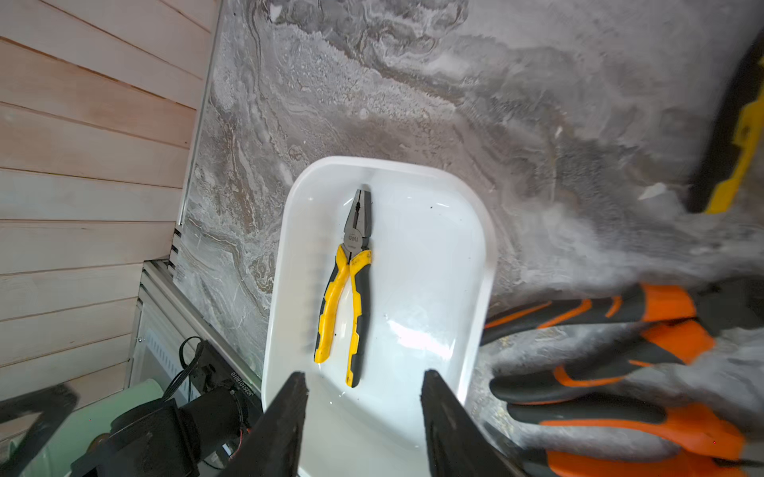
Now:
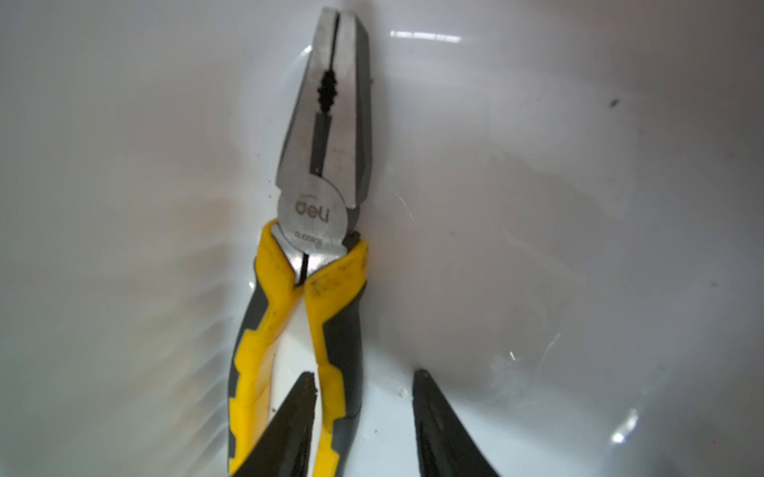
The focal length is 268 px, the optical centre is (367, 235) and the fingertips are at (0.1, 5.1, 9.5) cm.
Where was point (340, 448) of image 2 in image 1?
[359, 332]
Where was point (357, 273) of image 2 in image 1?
[366, 257]
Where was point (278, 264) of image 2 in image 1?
[343, 256]
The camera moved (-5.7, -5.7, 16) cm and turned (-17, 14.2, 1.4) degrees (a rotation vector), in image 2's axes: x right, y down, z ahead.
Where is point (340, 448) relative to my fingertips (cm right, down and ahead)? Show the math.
In image 1: (359, 332)
Lens distortion: small
Corrected for the turn = (359, 332) rotated by (17, -14.2, -1.4) degrees = (294, 251)
Disparity in y = 251 - 448 = -197 px
Pixels from centre = 251 - 235 = 16 px
Depth = (focal length · move down - pixels from centre · move ahead) / disparity = (268 · (-5.7) - 16 · 16) / (-197) = (-1527.6 - 256) / (-197) = -1783.6 / (-197) = 9.1 cm
Right of the camera ≈ -0.9 cm
Down from the camera ≈ 6.8 cm
From the fingertips = (right, down, depth) - fingertips = (-0.9, 6.8, 9.1) - (0.1, 5.1, 9.5) = (-1.0, 1.7, -0.4) cm
If I closed now, would that point be between the fingertips? maybe
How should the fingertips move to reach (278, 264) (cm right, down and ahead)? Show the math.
In image 1: (343, 256)
Lens distortion: small, but non-square pixels can throw off triangulation
Estimated depth ≈ 7.6 cm
Right of the camera = (x - centre x) · depth / focal length = (278 - 367) · 7.6 / 268 = -2.5 cm
Down from the camera = (y - centre y) · depth / focal length = (264 - 235) · 7.6 / 268 = 0.8 cm
From the fingertips = (right, down, depth) - fingertips = (-2.5, 0.8, 7.6) - (0.1, 5.1, 9.5) = (-2.6, -4.3, -1.9) cm
If I closed now, would that point be between the fingertips? no
